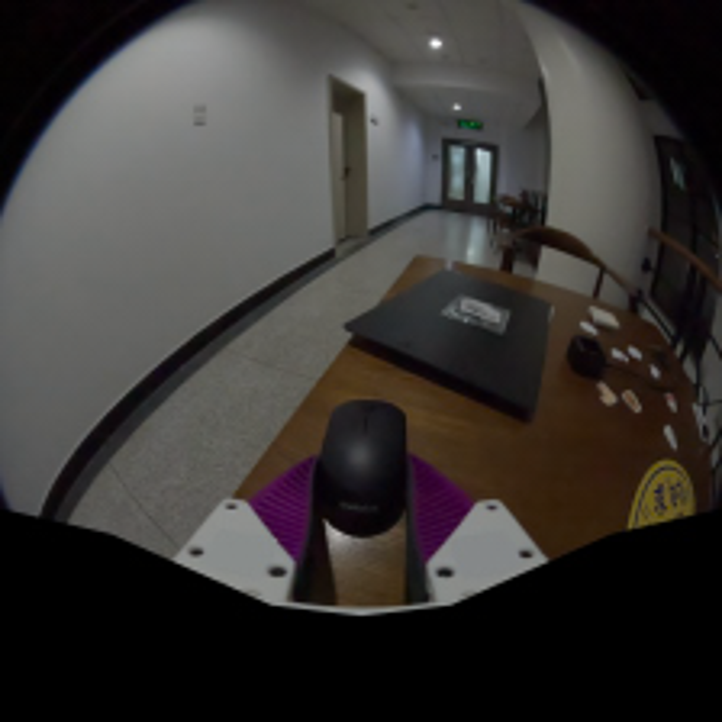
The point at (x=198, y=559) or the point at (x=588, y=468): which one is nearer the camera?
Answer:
The point at (x=198, y=559), by the look of it.
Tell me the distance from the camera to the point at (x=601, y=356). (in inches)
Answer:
The depth is 11.6 inches.
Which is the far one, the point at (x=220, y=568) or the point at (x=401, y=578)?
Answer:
Probably the point at (x=401, y=578).
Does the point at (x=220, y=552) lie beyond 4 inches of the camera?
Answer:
No
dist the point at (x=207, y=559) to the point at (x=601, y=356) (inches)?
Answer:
Approximately 18.2 inches.
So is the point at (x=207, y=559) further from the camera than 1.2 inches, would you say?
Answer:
Yes
